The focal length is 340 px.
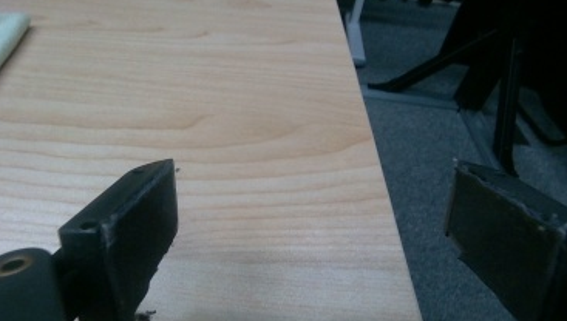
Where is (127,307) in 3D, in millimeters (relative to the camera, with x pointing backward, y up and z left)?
(-67, -30, 32)

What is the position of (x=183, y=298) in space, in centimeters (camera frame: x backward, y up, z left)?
(-11.6, -4.8, 3.5)

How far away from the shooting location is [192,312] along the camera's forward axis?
11.3 cm

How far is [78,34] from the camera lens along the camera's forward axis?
23.1 cm

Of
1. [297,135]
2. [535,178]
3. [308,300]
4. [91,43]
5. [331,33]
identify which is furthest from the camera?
[535,178]

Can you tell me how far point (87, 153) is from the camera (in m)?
0.157

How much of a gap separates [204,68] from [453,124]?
1078 millimetres

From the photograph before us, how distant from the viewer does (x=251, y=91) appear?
0.205m

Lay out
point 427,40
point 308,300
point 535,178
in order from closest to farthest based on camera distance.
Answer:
1. point 308,300
2. point 535,178
3. point 427,40

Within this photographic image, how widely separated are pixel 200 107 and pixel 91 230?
0.138m

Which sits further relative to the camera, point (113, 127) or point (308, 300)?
point (113, 127)

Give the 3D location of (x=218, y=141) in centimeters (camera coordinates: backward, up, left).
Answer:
(-17.2, 1.0, 3.3)

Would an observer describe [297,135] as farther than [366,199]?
Yes

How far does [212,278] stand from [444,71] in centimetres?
141.8

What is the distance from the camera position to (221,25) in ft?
0.858

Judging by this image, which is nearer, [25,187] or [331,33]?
[25,187]

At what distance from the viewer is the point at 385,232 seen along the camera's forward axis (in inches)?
5.73

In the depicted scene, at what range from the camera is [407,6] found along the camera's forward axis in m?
1.742

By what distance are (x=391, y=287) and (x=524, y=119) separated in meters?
1.278

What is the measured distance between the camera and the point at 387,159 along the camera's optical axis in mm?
958

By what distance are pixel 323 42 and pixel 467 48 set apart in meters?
1.013

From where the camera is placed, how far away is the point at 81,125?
169 mm

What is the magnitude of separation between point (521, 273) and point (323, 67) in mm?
189
